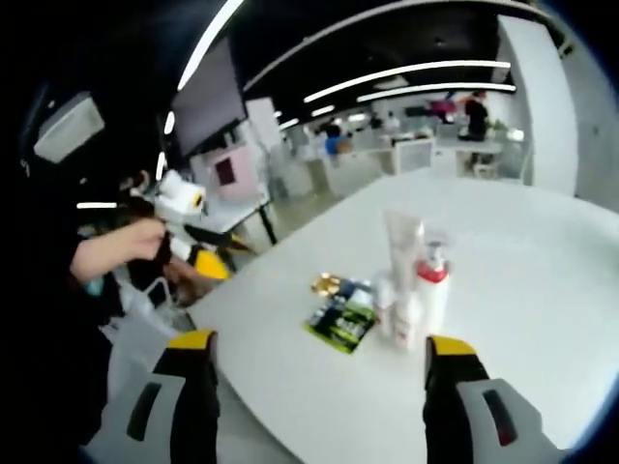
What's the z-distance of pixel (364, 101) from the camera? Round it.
396 cm
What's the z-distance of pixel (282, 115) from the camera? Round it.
447 cm
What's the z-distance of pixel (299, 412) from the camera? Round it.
21 cm
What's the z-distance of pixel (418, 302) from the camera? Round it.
22 cm
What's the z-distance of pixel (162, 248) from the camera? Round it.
27 cm
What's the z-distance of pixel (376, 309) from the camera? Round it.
26 cm
